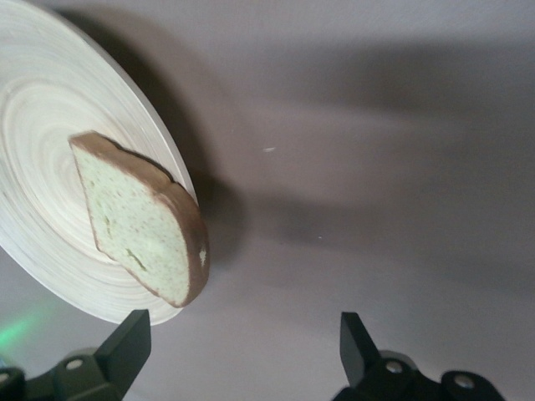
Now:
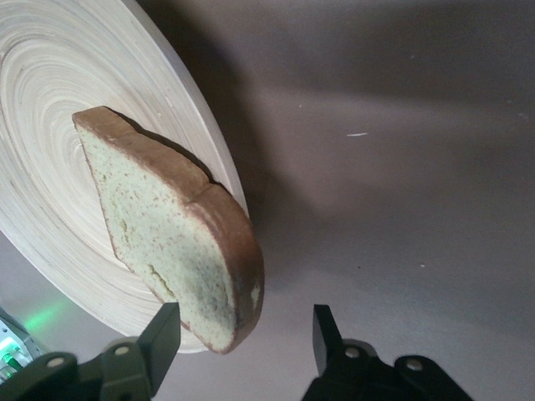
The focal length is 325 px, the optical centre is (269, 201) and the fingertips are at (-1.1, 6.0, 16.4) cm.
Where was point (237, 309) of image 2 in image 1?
[191, 265]
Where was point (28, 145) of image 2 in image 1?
[23, 162]
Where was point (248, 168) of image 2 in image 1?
[200, 174]
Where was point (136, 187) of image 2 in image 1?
[118, 187]
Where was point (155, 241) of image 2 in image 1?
[132, 227]
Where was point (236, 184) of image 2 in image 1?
[188, 183]
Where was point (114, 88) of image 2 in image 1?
[101, 118]
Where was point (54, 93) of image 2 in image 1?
[50, 121]
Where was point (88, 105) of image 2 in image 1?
[79, 130]
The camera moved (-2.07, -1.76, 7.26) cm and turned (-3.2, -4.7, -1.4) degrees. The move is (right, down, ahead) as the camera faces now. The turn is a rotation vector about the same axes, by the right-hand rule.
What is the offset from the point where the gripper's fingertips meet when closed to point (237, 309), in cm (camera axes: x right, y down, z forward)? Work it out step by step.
In image 1: (191, 265)
Lens distortion: small
Corrected for the turn = (191, 265) rotated by (3.2, 4.7, 1.4) degrees = (218, 244)
Parallax in y = 244 − 309 = -65 px
Pixels from centre = 244 − 201 = 43 px
Depth = (focal length × move down − pixels from centre × move ahead) ÷ parallax = (325 × (-1.76) − 43 × 7.26) ÷ (-65) = (-572 − 312.18) ÷ (-65) = -884.18 ÷ (-65) = 13.6 cm
Right of the camera = (x − centre x) × depth ÷ focal length = (237 − 269) × 13.6 ÷ 325 = -1.3 cm
Down from the camera = (y − centre y) × depth ÷ focal length = (309 − 201) × 13.6 ÷ 325 = 4.5 cm
From the fingertips = (right, down, depth) − fingertips = (-1.3, 4.5, 13.6) − (-1.1, 6.0, 16.4) = (-0.2, -1.5, -2.8) cm
Would the fingertips close on that exact spot? maybe
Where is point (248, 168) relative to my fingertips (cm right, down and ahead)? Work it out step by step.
In image 1: (200, 174)
Lens distortion: small
Corrected for the turn = (200, 174) rotated by (3.2, 4.7, 1.4) degrees = (228, 155)
Parallax in x = 228 − 248 = -20 px
Pixels from centre = 228 − 269 = -41 px
Depth = (focal length × move right − pixels from centre × move ahead) ÷ parallax = (325 × (-2.07) − (-41) × 7.26) ÷ (-20) = (-672.75 − (-297.66)) ÷ (-20) = -375.09 ÷ (-20) = 18.8 cm
Right of the camera = (x − centre x) × depth ÷ focal length = (248 − 269) × 18.8 ÷ 325 = -1.2 cm
Down from the camera = (y − centre y) × depth ÷ focal length = (168 − 201) × 18.8 ÷ 325 = -1.9 cm
From the fingertips = (right, down, depth) − fingertips = (-1.2, -1.9, 18.8) − (-1.1, 6.0, 16.4) = (-0.1, -7.9, 2.4) cm
Would the fingertips close on that exact spot? no
